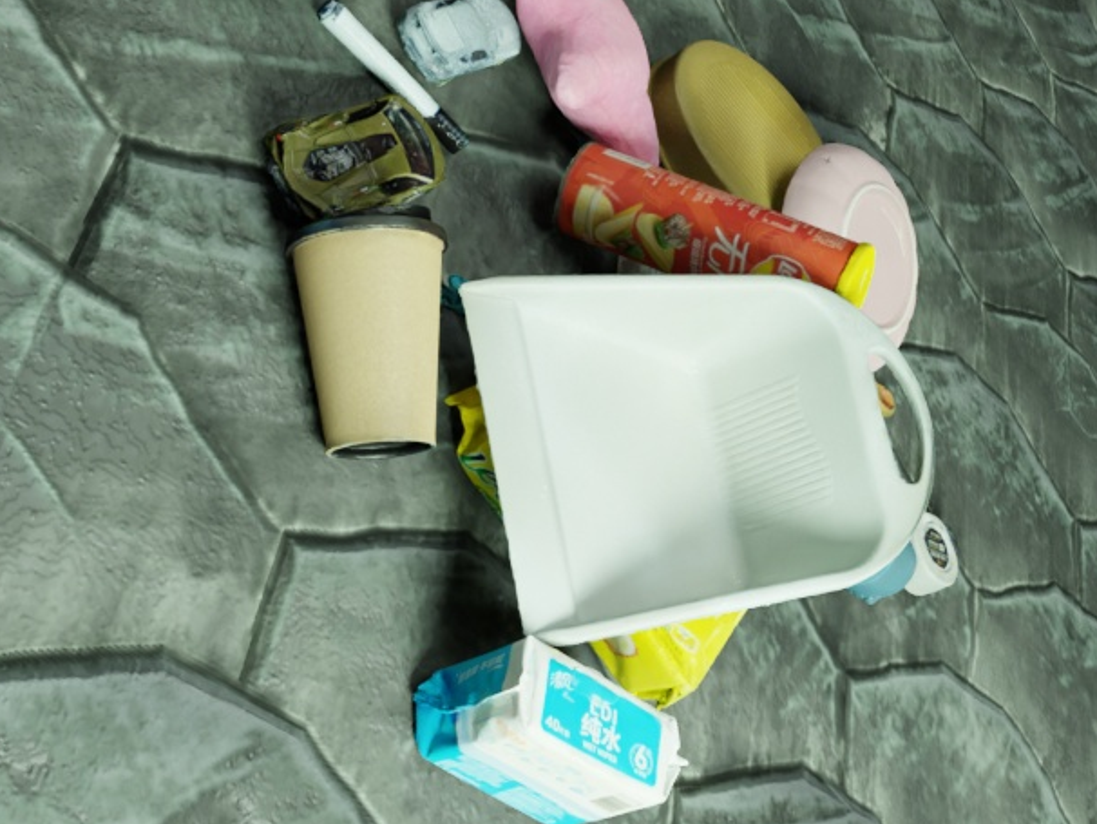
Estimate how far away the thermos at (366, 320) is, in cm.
94.4
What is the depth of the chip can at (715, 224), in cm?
113.9
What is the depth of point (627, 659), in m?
1.025
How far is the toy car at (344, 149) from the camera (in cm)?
102.1
